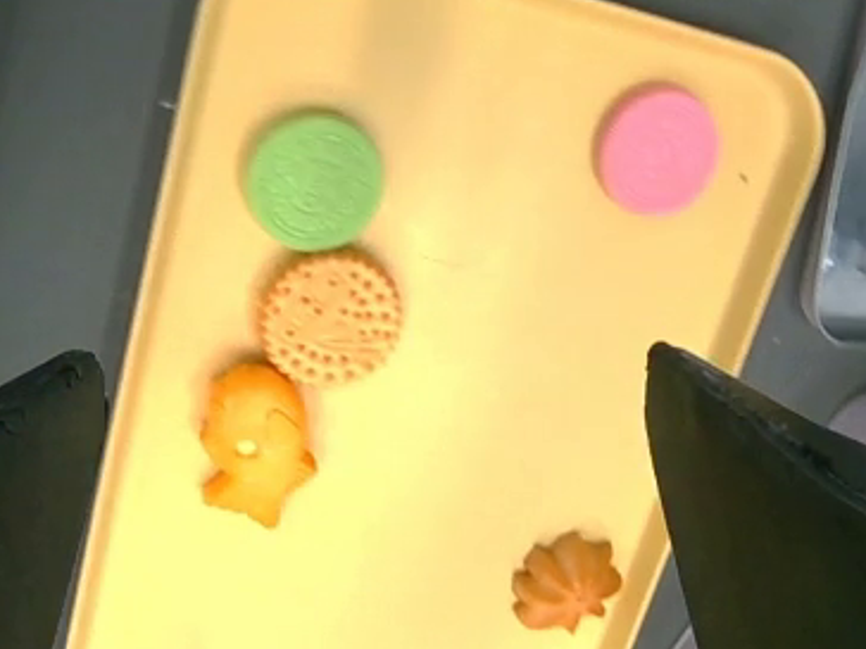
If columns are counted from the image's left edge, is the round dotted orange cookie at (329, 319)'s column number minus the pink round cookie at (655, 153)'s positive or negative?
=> negative
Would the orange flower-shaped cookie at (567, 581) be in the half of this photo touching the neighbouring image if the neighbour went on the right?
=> yes
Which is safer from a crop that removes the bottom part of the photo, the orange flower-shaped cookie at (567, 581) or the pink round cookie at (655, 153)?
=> the pink round cookie
